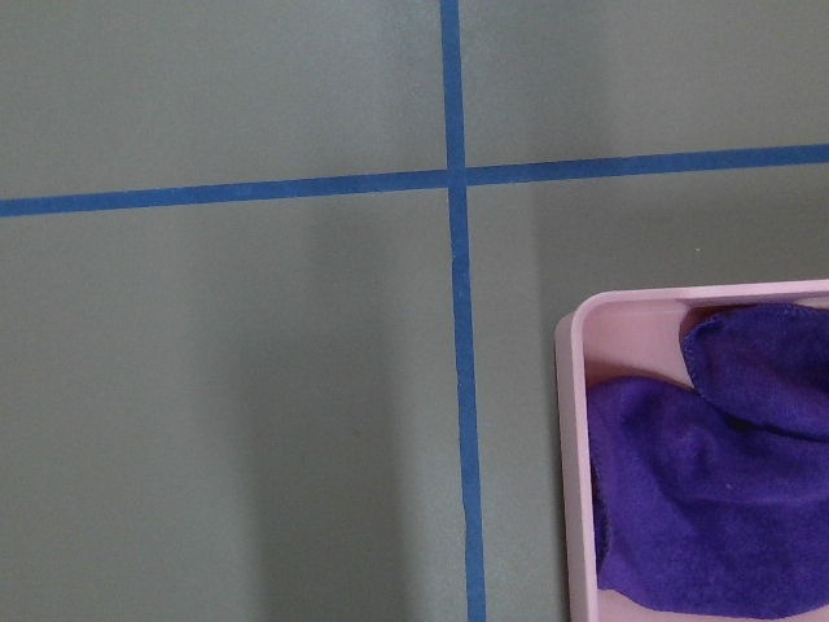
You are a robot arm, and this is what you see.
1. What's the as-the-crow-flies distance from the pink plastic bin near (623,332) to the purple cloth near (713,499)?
The distance of the pink plastic bin near (623,332) from the purple cloth near (713,499) is about 92 mm.
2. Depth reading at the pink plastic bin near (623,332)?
The picture puts the pink plastic bin near (623,332) at a depth of 321 mm.
